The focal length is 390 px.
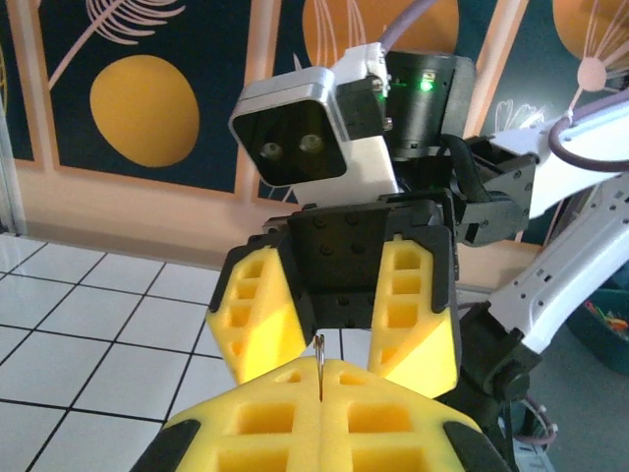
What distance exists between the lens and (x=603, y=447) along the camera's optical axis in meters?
0.486

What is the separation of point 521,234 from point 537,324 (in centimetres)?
39.5

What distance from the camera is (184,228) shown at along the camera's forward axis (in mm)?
730

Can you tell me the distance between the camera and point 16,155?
66.9cm

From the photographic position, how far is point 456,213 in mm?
258

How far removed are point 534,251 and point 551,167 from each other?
538 millimetres

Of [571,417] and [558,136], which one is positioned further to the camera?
[571,417]

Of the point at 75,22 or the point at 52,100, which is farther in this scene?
the point at 52,100

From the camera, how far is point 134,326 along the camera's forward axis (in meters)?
0.523

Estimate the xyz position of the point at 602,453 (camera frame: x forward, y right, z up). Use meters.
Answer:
(0.478, 0.360, -0.267)

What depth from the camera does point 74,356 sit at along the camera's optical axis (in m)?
0.465

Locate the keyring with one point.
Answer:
(319, 361)

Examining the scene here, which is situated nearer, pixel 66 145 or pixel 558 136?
pixel 558 136

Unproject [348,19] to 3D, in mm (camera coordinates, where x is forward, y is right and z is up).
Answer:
(569, 53, 323)

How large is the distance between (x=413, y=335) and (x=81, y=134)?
70.9 centimetres

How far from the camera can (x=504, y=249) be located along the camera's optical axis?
74.5cm

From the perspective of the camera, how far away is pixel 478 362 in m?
0.413

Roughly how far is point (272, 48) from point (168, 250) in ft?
1.355
